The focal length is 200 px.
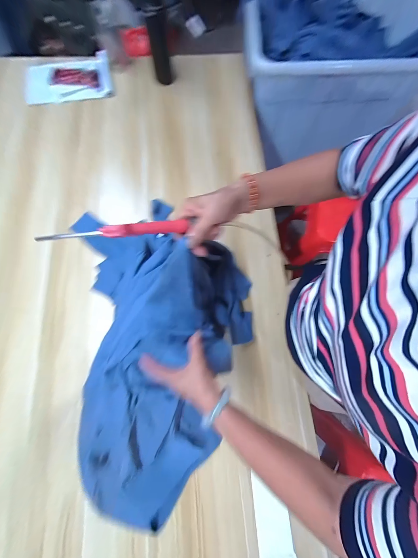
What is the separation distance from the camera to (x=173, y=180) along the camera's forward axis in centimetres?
105.5

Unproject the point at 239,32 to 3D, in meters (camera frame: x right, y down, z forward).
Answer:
(0.147, -1.178, 0.980)

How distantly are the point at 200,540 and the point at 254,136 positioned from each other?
1.493 metres

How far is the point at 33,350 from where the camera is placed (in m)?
0.584

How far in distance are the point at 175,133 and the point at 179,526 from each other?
1.347 m

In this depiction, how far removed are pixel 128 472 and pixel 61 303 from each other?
500mm

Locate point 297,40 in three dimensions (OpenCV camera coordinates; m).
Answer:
(0.364, -0.985, 0.846)

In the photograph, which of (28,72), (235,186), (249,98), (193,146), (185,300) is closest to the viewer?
(235,186)

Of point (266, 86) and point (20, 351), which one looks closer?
point (20, 351)

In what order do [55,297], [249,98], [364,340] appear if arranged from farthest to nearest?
[249,98]
[55,297]
[364,340]

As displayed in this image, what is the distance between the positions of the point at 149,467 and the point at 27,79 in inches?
49.32

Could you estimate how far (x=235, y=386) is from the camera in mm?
606

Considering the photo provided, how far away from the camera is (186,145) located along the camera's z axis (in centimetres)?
102.0

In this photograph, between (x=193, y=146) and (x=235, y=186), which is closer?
(x=235, y=186)

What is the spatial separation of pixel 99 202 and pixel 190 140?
21.57 inches

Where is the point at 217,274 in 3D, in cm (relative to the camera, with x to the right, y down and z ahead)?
(2.4, -1.1, 55.2)

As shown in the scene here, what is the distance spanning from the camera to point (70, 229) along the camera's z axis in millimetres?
618

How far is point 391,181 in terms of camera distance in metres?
0.207

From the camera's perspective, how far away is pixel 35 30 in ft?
2.766

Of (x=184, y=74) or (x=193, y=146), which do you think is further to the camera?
(x=193, y=146)

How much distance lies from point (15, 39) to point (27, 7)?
0.579 feet

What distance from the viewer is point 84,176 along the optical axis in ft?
2.487

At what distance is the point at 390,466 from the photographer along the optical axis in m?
0.198
